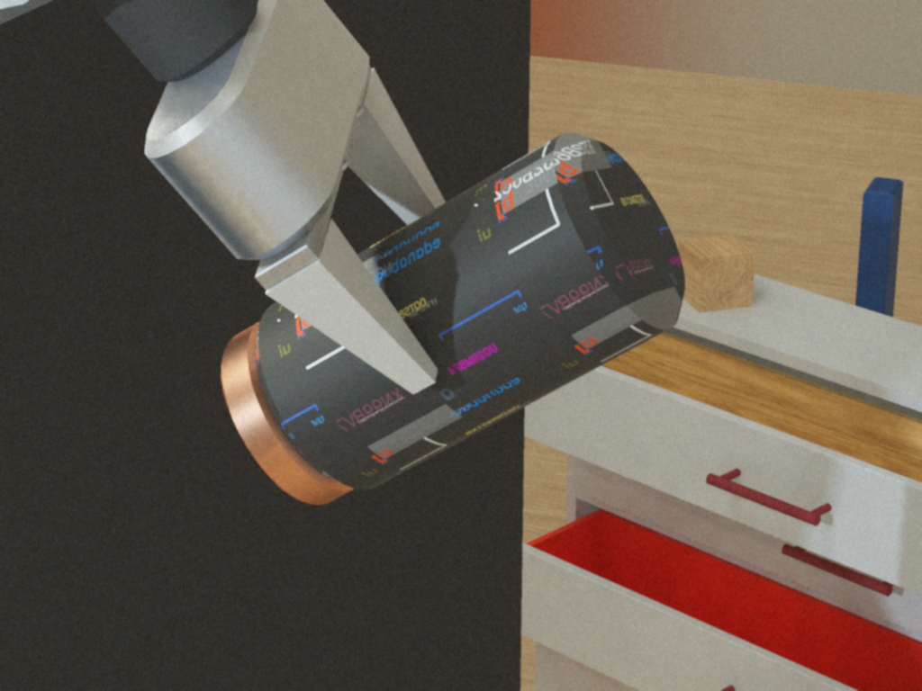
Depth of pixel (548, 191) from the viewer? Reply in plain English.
Roughly 0.733 metres.
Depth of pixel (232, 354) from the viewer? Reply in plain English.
Roughly 0.793 metres.
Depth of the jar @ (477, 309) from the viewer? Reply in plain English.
Roughly 0.742 metres.
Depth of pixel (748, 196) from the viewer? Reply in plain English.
Roughly 4.714 metres.
